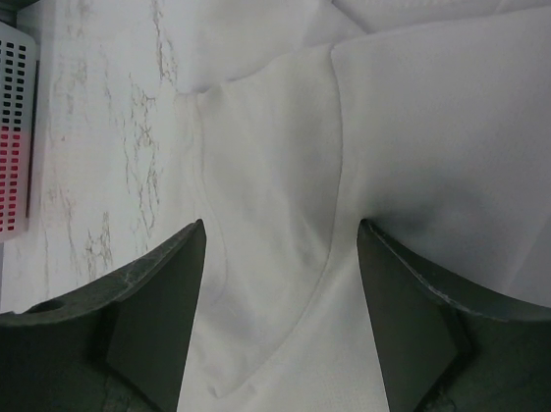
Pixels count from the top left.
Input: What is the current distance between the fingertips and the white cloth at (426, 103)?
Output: Around 0.071 metres
